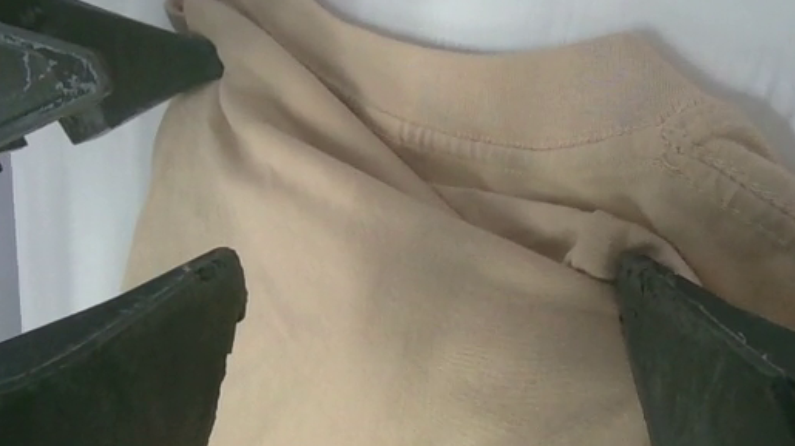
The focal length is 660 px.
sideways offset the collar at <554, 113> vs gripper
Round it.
Maybe 1 in right.

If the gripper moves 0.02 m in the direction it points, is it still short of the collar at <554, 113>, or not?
yep

